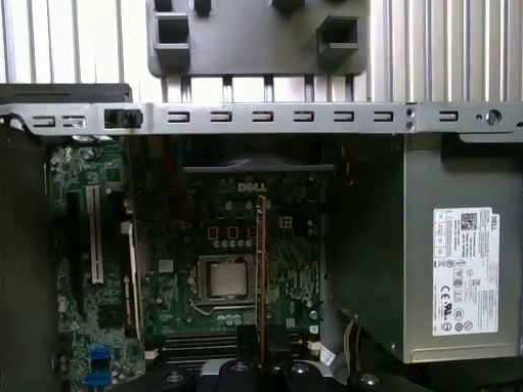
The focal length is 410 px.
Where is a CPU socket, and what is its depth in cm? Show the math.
Pixel: (225, 275)
Edge pixels: (226, 255), (226, 304)
Span in the image = 304 − 255 = 49 px
Real span ≈ 4.6 cm
Depth = focal length × real span ÷ span in the image = 410 × 4.6 ÷ 49 = 38.5 cm
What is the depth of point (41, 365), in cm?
32.2
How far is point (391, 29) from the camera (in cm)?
38.8
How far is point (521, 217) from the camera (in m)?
0.245
